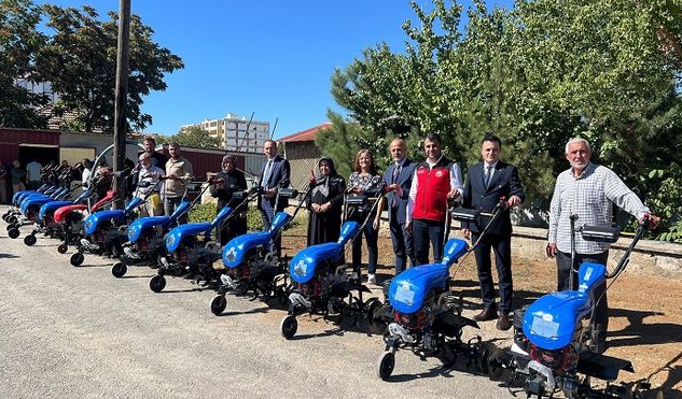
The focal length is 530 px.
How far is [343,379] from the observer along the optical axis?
388 cm

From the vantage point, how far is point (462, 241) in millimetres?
4386

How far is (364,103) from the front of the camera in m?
12.5

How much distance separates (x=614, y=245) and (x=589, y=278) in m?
4.54

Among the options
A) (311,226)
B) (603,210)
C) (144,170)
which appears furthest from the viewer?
(144,170)

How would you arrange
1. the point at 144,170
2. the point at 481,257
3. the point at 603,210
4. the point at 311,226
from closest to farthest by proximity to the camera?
1. the point at 603,210
2. the point at 481,257
3. the point at 311,226
4. the point at 144,170

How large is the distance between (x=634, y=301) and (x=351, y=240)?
3.41 metres

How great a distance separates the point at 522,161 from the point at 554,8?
13.2ft

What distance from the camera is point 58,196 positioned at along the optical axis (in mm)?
10646

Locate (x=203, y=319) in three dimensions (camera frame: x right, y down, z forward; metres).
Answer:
(-1.38, 1.20, 5.29)

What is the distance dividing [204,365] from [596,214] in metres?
3.29

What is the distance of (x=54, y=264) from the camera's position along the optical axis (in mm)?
7969

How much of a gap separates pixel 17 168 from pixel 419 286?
1840 centimetres

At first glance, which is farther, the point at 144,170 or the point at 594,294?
the point at 144,170

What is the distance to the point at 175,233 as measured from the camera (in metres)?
6.22

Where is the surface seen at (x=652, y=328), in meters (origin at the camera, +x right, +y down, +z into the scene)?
(2.96, 1.23, 5.04)

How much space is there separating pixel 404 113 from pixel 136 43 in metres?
21.6

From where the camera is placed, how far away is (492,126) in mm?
9364

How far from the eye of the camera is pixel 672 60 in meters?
8.01

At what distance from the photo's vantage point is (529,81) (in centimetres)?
965

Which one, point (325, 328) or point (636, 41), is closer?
point (325, 328)

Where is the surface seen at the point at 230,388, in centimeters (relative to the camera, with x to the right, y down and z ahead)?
(-77, 132, 368)
